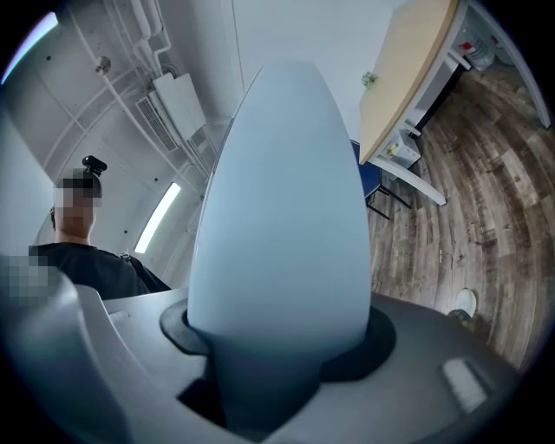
What's the range from the camera to the spot at pixel (372, 244) in cm? 155
does the camera sit more than 43 cm from the spot at pixel (387, 289)
Return a boolean. true
Quick sanity check: the spot at pixel (203, 197) more than 470 cm out from the camera? Return a boolean. false
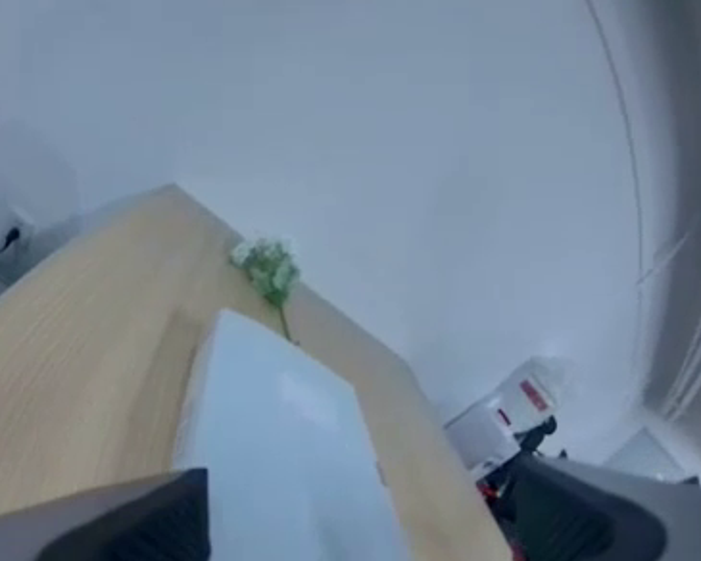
What's the range from the camera to the spot at pixel (377, 139) in cm? 76
does the camera sit more than 40 cm from the spot at pixel (381, 120)
Return a boolean. true
Quick sanity check: the spot at pixel (402, 62) more than 30 cm out from the camera? Return a boolean. true
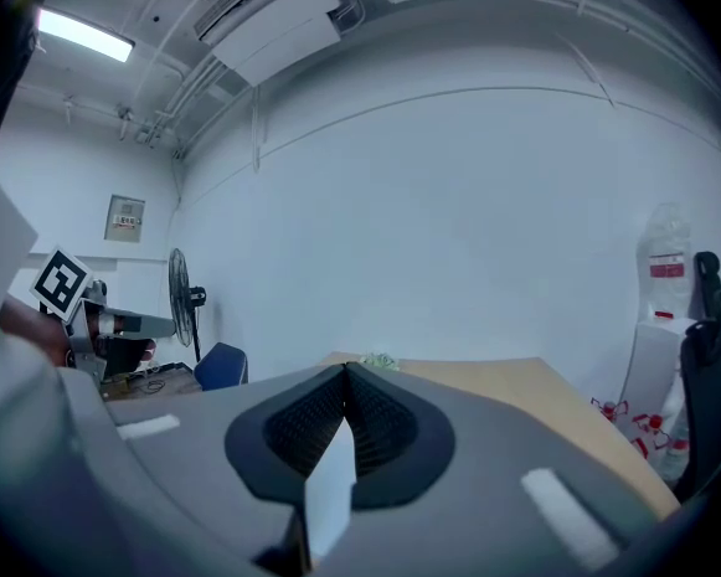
What's the range from the camera to the spot at pixel (374, 219) in cm? 93
does the camera sit more than 60 cm from the spot at pixel (211, 148)
Return a boolean. true
Quick sanity check: the spot at pixel (252, 225) more than 200 cm out from the camera? Return a boolean. false
